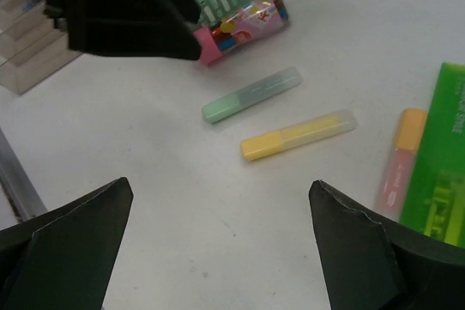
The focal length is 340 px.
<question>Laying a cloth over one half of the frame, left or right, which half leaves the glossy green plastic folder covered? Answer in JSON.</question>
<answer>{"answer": "right"}</answer>
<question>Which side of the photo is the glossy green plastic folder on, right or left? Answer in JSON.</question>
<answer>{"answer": "right"}</answer>
